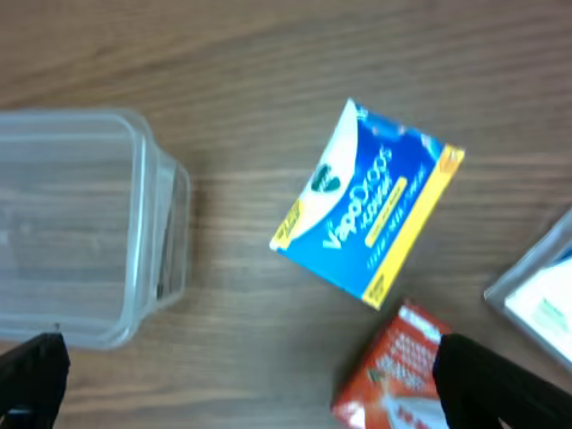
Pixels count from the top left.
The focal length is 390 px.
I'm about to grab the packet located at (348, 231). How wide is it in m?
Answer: Looks like 0.075 m.
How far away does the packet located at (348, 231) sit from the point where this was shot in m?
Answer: The packet located at (348, 231) sits about 0.249 m away.
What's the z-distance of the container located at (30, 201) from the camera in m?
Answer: I'd say 0.342 m.
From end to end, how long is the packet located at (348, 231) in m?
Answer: Maybe 0.110 m.
